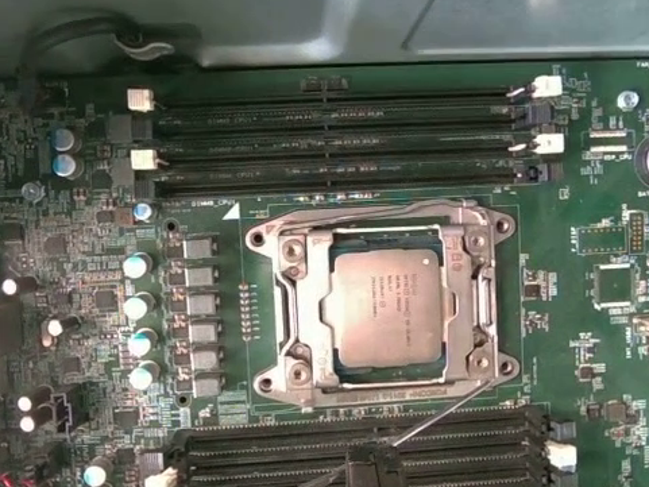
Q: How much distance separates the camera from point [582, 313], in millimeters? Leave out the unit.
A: 209
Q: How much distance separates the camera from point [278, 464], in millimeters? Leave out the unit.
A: 203
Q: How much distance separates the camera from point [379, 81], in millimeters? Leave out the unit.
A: 200
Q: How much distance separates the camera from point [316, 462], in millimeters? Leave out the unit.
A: 203
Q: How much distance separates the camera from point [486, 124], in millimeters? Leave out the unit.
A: 200
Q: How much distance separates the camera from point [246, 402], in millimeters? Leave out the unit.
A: 205
